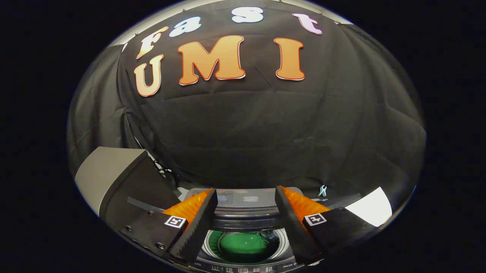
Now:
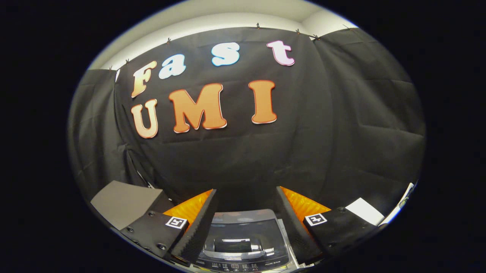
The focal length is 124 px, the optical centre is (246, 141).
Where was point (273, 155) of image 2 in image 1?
[296, 119]
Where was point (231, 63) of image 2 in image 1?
[253, 21]
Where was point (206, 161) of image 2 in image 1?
[215, 121]
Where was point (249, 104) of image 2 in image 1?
[273, 58]
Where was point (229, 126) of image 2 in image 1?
[248, 78]
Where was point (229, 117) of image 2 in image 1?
[249, 68]
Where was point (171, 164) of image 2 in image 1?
[173, 126]
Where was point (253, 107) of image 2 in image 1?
[279, 61]
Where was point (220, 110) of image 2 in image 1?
[239, 60]
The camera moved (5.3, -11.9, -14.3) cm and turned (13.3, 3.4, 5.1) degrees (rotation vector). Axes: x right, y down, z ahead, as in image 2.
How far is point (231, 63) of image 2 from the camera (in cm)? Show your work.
Match in image 1: (253, 21)
Lens distortion: too large to triangulate
Depth by eye ~ 66.5 cm
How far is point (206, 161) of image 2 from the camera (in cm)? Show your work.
Match in image 1: (215, 121)
Lens distortion: small
With the camera's turn undone = (215, 121) rotated by (-13.3, -3.4, -5.1) degrees = (207, 153)
Disparity in y = 153 - 161 = -8 px, too small to triangulate
Depth by eye ~ 85.1 cm
